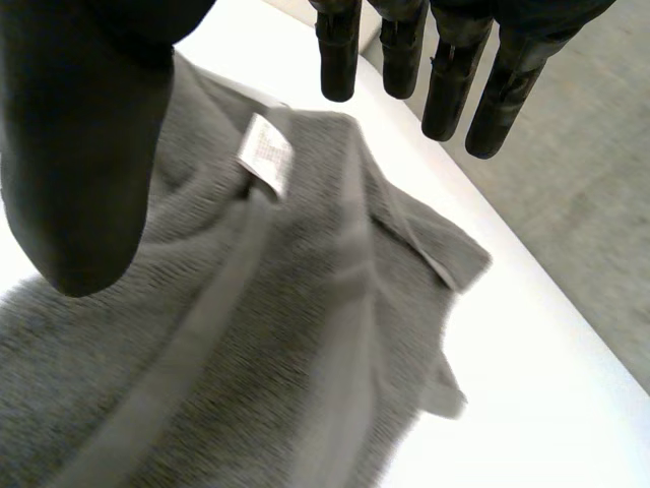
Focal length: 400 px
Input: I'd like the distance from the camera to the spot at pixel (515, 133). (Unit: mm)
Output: 716 millimeters
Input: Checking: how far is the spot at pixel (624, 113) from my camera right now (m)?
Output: 0.605 meters
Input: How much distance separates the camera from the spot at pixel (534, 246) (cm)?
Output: 68.9 centimeters
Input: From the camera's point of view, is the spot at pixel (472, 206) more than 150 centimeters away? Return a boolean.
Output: false
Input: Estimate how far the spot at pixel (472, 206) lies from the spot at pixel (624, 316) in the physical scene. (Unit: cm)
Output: 27.5 centimeters
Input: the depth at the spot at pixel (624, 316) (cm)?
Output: 59.8 centimeters
